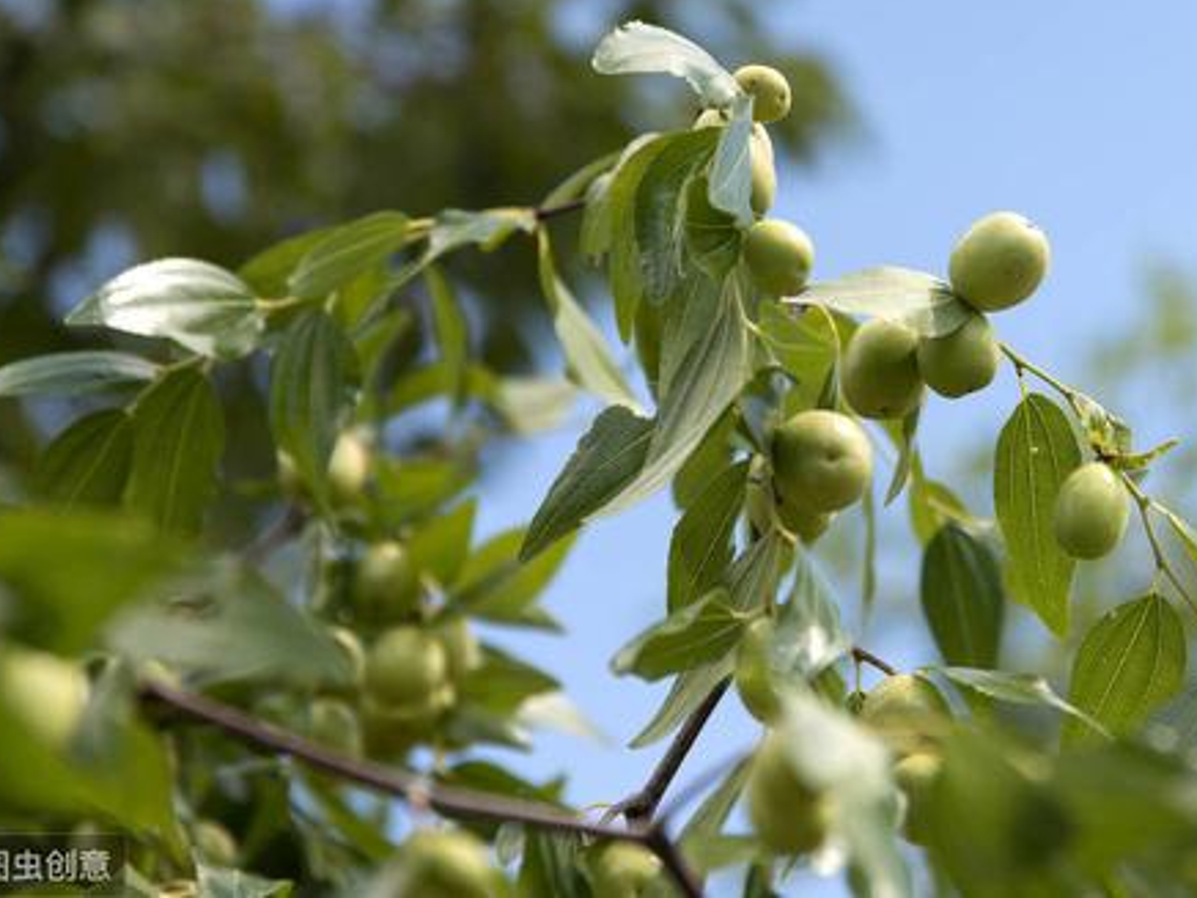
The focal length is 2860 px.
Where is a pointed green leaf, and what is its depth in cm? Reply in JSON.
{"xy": [1033, 506], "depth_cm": 63.9}
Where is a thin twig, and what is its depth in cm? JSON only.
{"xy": [668, 764], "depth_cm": 54.8}
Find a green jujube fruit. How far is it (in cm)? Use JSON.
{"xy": [822, 462], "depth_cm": 58.7}
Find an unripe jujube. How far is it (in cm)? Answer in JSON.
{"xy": [783, 803], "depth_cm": 50.7}
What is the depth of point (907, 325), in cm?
60.3
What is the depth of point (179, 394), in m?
0.67
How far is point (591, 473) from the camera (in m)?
0.60
